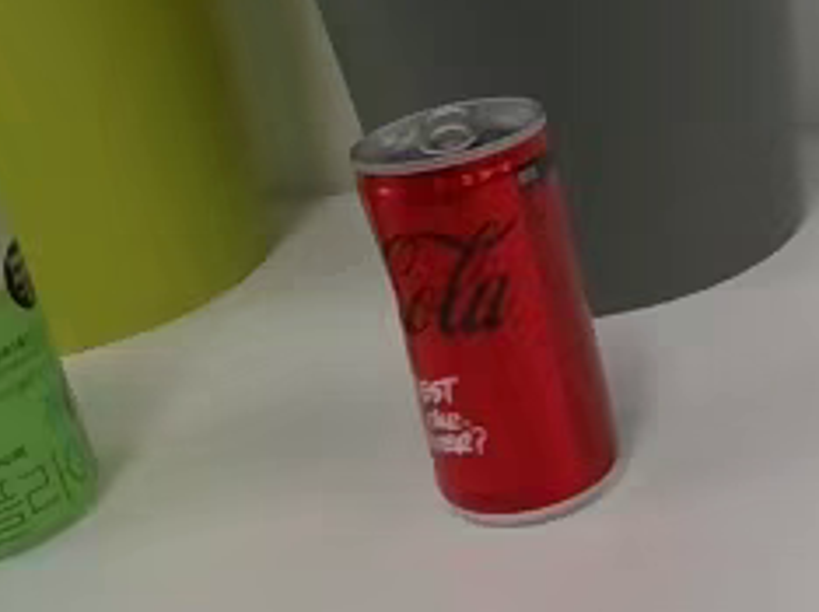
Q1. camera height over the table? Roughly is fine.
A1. 0.20 m

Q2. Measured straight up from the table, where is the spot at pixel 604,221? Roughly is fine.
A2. 0.03 m

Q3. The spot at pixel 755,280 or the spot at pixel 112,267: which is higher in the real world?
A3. The spot at pixel 112,267

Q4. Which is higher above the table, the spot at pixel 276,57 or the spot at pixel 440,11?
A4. The spot at pixel 440,11

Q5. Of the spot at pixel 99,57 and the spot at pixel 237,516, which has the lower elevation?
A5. The spot at pixel 237,516

